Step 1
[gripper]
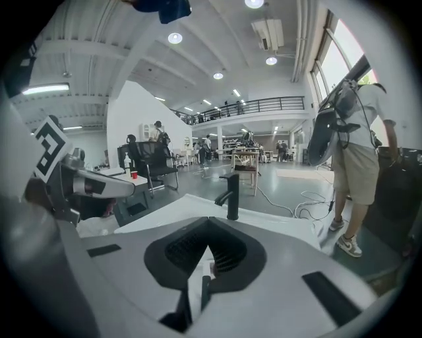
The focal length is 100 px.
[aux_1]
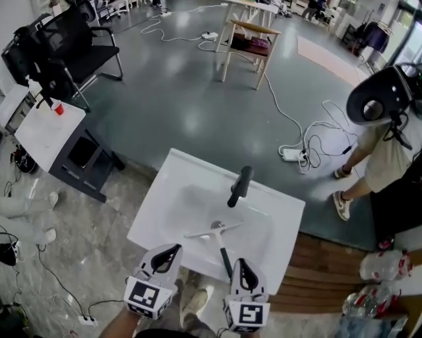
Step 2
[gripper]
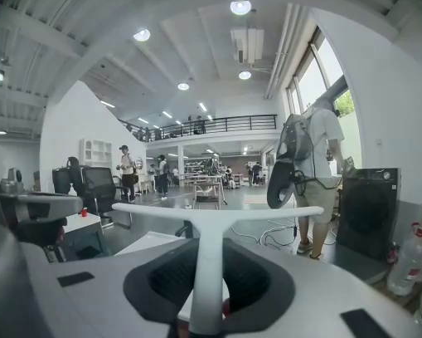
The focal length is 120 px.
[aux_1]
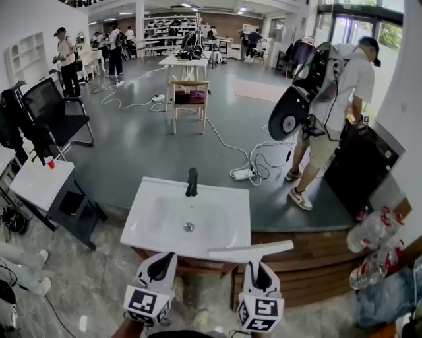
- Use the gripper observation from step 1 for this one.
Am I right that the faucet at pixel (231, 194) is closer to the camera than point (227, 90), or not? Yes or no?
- yes
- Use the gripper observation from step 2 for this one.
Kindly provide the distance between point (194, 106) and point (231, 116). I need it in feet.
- around 7.9 ft
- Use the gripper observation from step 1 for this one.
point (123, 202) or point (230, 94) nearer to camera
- point (123, 202)
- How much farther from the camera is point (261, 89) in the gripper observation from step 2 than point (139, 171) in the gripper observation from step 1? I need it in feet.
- 13.2 ft
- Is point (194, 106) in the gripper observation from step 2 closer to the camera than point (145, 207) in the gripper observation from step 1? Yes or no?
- no
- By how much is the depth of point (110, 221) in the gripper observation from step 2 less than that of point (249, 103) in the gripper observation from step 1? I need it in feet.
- 11.2 ft
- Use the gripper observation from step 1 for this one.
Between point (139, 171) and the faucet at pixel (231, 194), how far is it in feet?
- around 6.7 ft
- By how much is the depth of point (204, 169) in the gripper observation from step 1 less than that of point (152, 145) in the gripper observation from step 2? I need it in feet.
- 10.8 ft
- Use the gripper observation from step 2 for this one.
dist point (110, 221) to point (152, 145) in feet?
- around 19.7 ft
